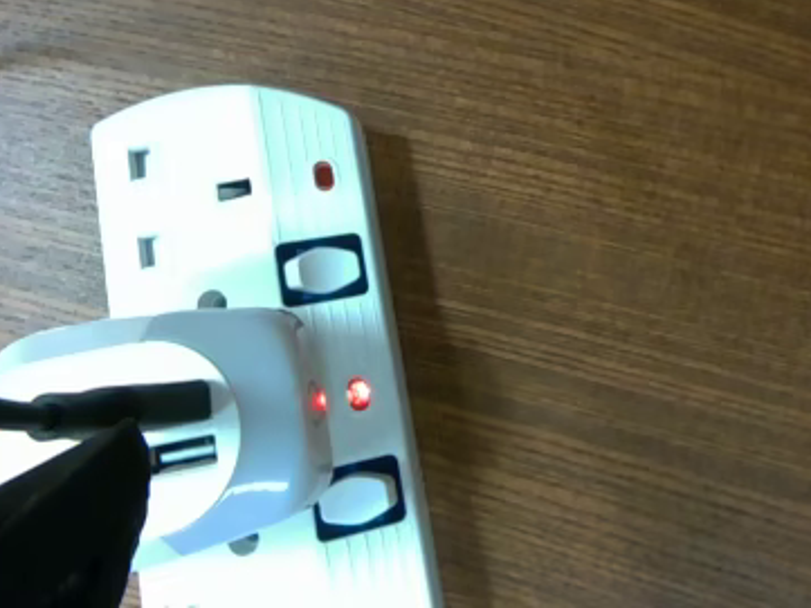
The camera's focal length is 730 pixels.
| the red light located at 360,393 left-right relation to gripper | Left |
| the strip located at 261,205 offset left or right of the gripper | 0.058 m to the left |
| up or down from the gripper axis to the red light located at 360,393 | Down |
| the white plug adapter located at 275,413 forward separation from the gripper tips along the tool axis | 0.040 m |
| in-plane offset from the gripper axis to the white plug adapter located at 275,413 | 0.044 m to the left, then 0.026 m down |
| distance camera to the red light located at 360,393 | 0.174 m |
